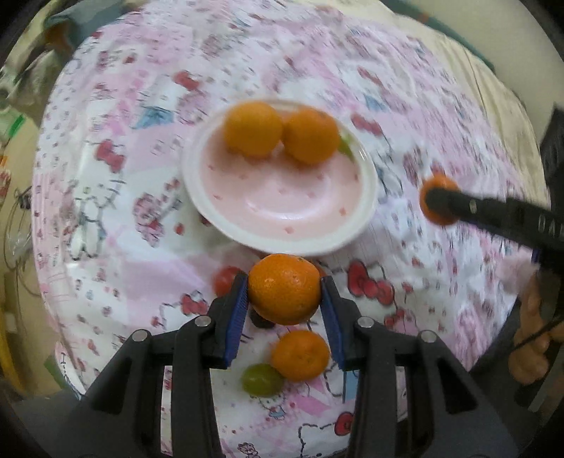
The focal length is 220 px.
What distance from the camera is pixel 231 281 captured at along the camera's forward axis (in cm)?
16.0

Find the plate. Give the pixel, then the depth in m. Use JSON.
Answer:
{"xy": [367, 197], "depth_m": 0.209}

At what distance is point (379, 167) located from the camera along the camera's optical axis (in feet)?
0.78

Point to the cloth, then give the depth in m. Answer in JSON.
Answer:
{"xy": [134, 275], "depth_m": 0.149}

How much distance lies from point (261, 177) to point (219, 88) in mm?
149

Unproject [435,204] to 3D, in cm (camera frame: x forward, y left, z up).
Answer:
(12.4, -10.6, 1.5)

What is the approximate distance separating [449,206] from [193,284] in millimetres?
204

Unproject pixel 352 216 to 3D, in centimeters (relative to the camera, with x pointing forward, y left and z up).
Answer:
(20.1, -6.6, 0.9)

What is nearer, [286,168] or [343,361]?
[343,361]

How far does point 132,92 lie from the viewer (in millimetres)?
210

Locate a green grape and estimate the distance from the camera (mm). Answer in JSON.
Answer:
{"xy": [262, 379], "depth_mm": 131}

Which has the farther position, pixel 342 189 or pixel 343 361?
pixel 342 189

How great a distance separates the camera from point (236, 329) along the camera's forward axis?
0.08 metres

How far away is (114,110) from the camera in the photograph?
0.19m

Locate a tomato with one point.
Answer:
[226, 280]

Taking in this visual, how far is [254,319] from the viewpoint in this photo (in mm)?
162

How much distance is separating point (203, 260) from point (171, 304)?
4.9 centimetres

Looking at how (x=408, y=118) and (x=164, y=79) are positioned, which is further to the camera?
(x=408, y=118)

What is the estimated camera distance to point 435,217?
0.429 ft

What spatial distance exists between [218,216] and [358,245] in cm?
13.5

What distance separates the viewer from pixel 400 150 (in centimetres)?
25.4
